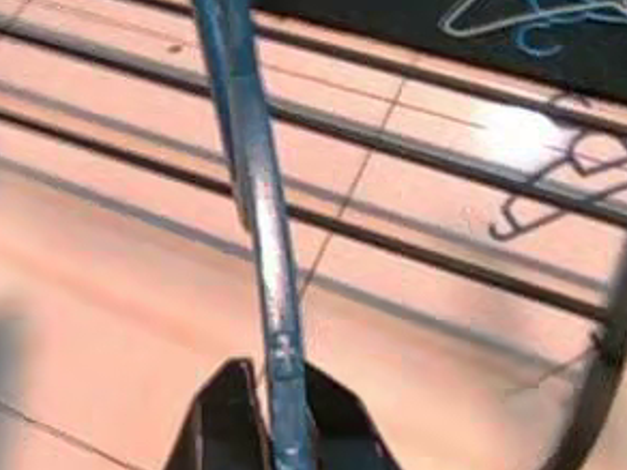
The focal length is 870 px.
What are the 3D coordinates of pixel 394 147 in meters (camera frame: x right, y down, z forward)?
(0.091, -0.103, 1.063)

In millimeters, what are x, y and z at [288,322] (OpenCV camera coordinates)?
(-3, 9, 87)

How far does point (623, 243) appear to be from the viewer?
0.999 m

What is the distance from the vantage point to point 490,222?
1.012m

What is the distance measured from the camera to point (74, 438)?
34.37 inches

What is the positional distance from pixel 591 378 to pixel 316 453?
73.5cm

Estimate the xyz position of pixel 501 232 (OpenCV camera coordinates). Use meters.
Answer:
(0.204, -0.001, 1.005)

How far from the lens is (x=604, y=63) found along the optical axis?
3.678ft

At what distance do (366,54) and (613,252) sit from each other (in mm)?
387

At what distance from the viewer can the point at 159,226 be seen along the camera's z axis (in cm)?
100.5

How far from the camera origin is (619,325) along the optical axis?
0.796 meters

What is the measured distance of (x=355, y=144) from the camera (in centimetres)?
106.8

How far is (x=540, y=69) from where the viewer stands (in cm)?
112.0

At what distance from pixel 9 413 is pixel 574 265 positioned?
626 millimetres

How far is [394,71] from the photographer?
1.125 m
